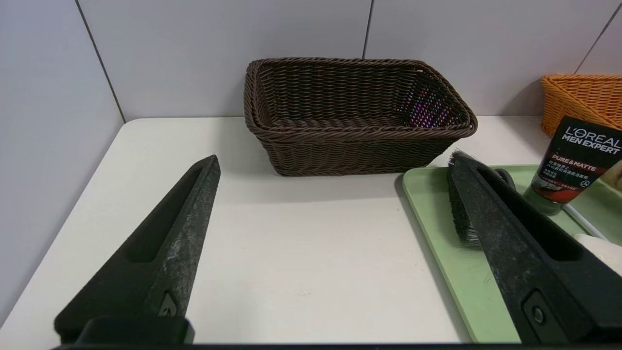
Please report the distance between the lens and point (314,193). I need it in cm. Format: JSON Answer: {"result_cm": 42.5}
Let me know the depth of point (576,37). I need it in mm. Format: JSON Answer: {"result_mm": 522}
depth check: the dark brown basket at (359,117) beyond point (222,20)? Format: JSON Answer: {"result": true}
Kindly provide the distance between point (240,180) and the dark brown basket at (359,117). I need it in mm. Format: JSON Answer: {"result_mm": 245}
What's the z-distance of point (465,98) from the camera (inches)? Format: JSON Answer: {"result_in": 22.8}
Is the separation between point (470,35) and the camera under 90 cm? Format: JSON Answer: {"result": true}
